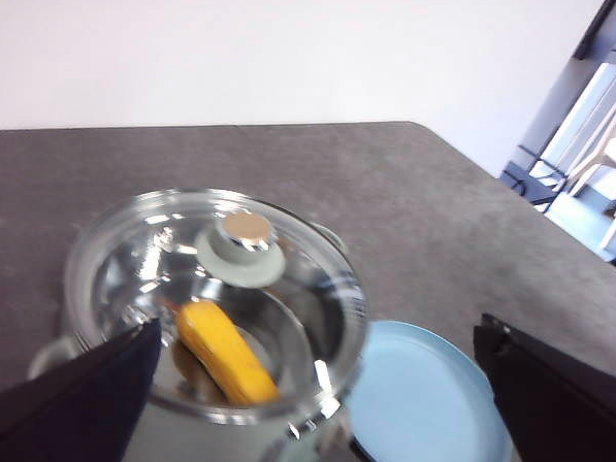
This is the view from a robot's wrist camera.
(1) Is the knob at x=241, y=249 at a shallower depth than the surface at x=154, y=279? Reply YES or NO.
Solution: YES.
(2) Is the surface at x=381, y=70 at a shallower depth than the surface at x=452, y=305? Reply YES or NO.
Solution: NO.
(3) Is the surface at x=165, y=285 at a shallower depth than the surface at x=155, y=13? Reply YES or NO.
Solution: YES.
(4) Is the surface at x=295, y=15 at a shallower depth than the surface at x=315, y=125? Reply YES or NO.
Solution: YES.
(5) How far is the knob at x=241, y=249 to the surface at x=165, y=285, in centimetres? Answer in a sentence.
Solution: The straight-line distance between the knob at x=241, y=249 and the surface at x=165, y=285 is 14.9 centimeters.
